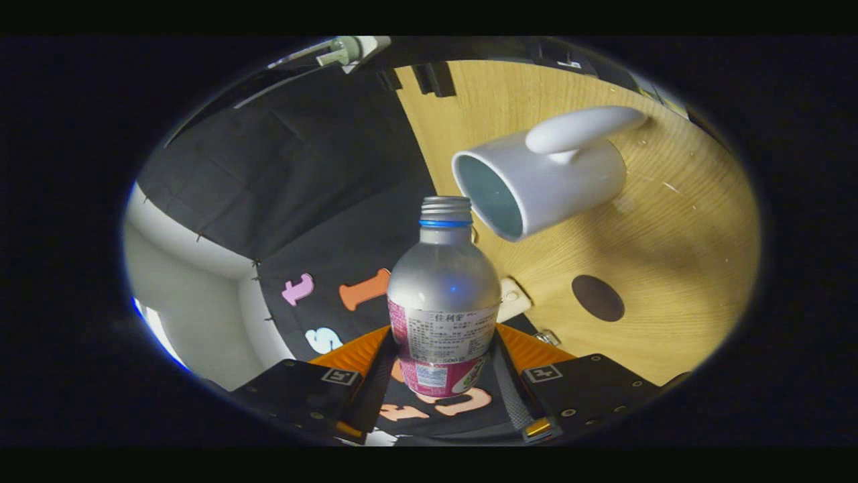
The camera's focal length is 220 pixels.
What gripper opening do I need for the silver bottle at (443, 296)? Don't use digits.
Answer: Six centimetres
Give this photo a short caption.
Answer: Gripper holding a silver bottle near a white mug
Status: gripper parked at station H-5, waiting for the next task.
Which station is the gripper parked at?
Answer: Station H-5
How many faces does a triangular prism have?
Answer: A triangular prism has five faces: two triangles and three quadrilaterals.
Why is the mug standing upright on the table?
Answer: The mug isn't upright; it is lying on its side.
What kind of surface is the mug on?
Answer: It is on a light, wood-grain surface.
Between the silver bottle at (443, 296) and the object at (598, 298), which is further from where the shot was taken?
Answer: The object at (598, 298)
